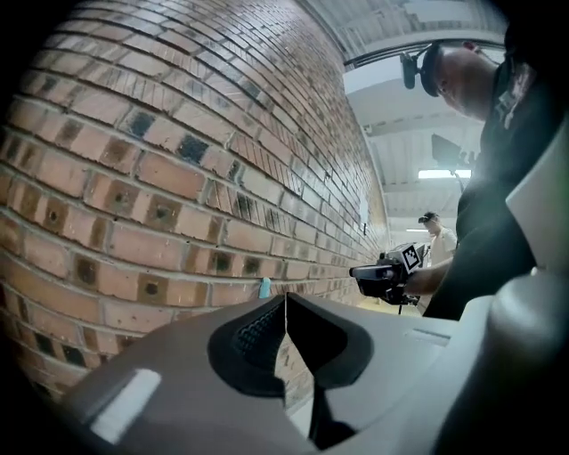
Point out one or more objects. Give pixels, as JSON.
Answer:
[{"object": "person", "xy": [434, 235]}]

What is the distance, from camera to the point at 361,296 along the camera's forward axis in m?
1.15

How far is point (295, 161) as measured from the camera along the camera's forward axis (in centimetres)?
38.3

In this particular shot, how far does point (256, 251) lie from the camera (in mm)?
297

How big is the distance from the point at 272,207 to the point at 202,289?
0.23 meters

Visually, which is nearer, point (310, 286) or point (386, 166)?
point (310, 286)

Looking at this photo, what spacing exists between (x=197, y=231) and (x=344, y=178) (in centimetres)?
72.3

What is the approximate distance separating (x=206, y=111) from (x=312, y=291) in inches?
23.75

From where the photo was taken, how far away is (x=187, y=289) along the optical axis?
0.632ft

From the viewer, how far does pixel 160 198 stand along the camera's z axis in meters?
0.16

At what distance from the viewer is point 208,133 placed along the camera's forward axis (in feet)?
0.67

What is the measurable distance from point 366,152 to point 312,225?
1.37m

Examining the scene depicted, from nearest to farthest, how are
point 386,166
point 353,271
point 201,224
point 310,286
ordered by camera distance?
point 201,224, point 353,271, point 310,286, point 386,166

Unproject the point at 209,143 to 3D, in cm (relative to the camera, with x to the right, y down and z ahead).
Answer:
(-14.1, -15.8, 20.9)

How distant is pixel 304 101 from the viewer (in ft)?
1.37

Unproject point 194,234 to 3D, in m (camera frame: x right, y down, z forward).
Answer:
(-0.153, 0.013, 0.204)

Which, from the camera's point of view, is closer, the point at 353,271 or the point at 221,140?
the point at 221,140

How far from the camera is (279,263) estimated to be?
13.72 inches
